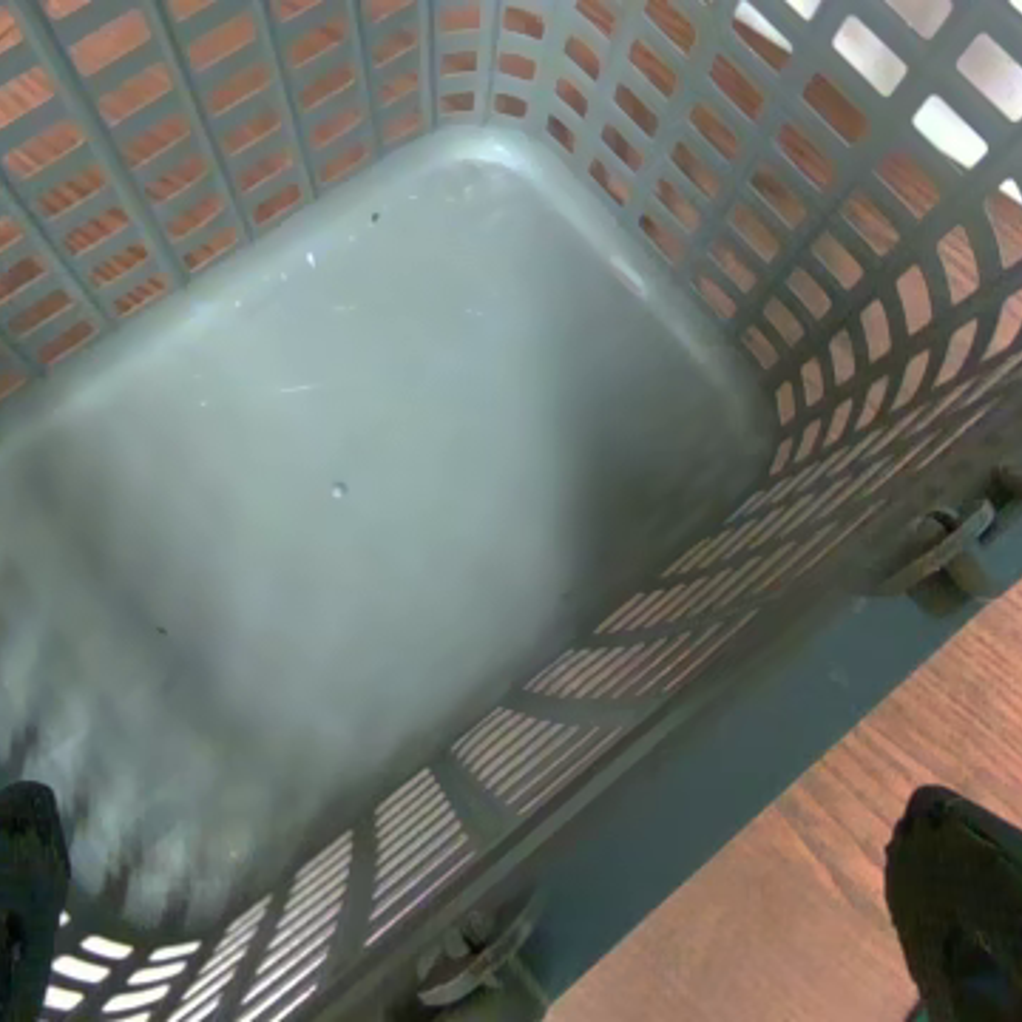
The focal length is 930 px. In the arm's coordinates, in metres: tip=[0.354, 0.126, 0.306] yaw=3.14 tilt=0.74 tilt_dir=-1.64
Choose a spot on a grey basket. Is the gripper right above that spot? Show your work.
Grey basket: pixel (322, 486)
Spot straight below the gripper: (421, 797)
Offset right in the image: about -0.046 m
Offset up in the image: about 0.129 m
Image right, in the arm's axes = (cos(yaw), sin(yaw)) = (cos(3.14), sin(3.14)) = (-1.000, 0.002)
Image up, in the arm's axes = (-sin(yaw), cos(yaw)) = (-0.002, -1.000)
Move = offset right * image right + offset up * image up = -0.046 * (-1.000, 0.002) + 0.129 * (-0.002, -1.000) = (0.046, -0.129) m
New position = tip + move = (0.354, 0.126) + (0.046, -0.129) = (0.400, -0.003) m
Length of the move = sqrt(0.046^2 + (-0.129)^2) = 0.137 m
Lined up (within 0.02 m)? 0.137 >= 0.02, so no
